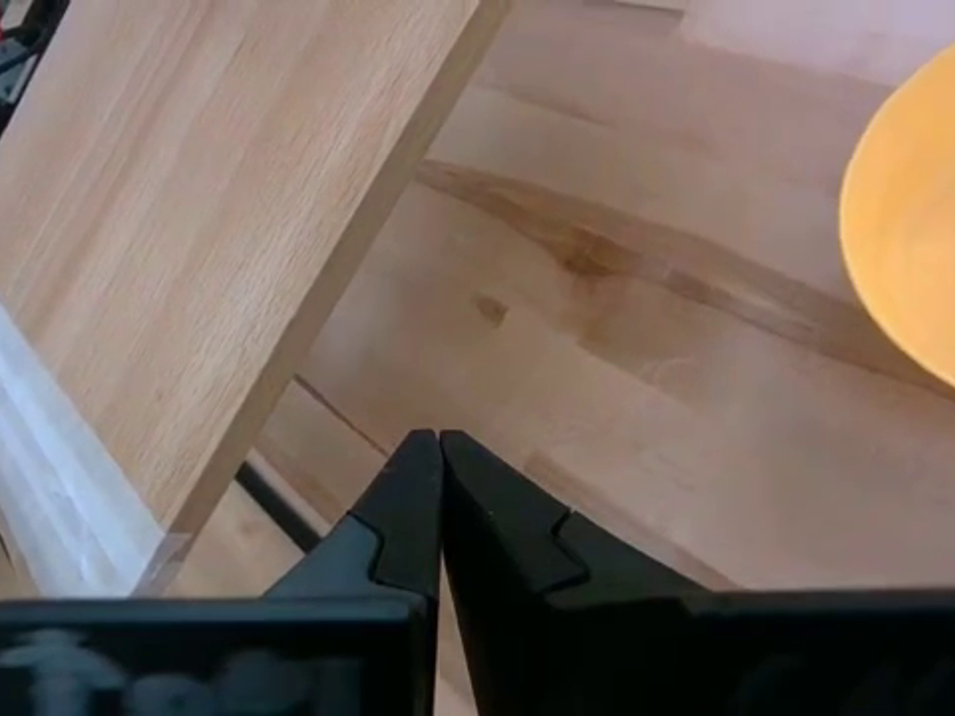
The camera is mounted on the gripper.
### In which lateral direction, left or right, does the yellow bowl seen at (950, 237) sit relative to the gripper? Return JSON.
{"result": "right"}

### Tell me how much farther the gripper must advance to line up with the yellow bowl seen at (950, 237). Answer in inches. Round it. Return JSON.
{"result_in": 4}

### In the image, to point at the yellow bowl seen at (950, 237), up or down for the end effector? Return JSON.
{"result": "up"}

